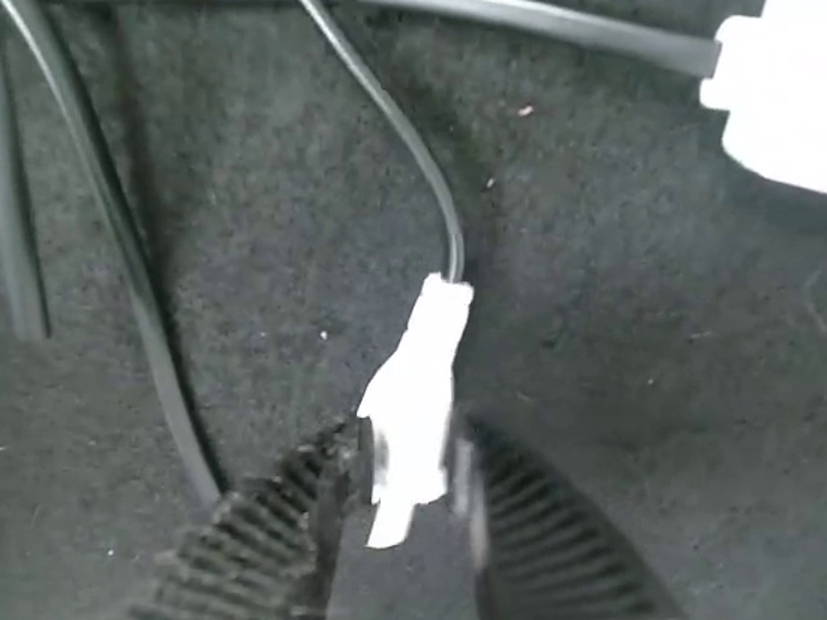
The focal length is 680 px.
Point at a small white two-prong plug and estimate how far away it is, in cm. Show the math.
Position in the image: (417, 400)
Opposite edges: (388, 547), (425, 277)
Size in pixels = √((425 - 388)² + (547 - 277)²) = 273 px
True size ≈ 5.3 cm
Depth = focal length × true size / size in pixels = 680 × 5.3 / 273 = 13.2 cm
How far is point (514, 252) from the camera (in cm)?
12.1
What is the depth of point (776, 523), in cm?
14.5
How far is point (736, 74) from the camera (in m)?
0.098
